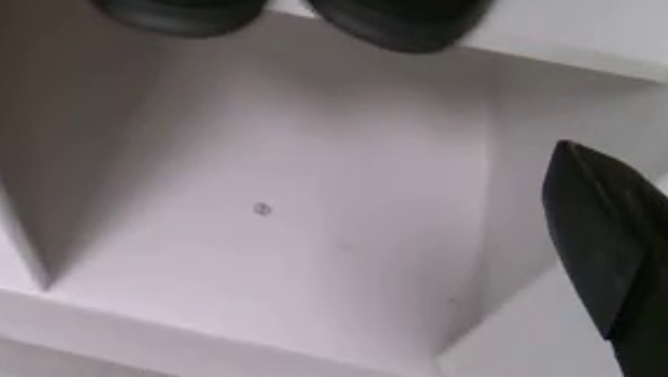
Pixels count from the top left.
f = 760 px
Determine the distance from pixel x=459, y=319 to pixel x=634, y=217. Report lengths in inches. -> I get 12.9 in.
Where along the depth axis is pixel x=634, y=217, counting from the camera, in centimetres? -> Maybe 10.8 cm.
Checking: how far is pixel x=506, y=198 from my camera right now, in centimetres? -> About 42.2 cm from the camera.
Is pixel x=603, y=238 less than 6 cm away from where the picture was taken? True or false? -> False
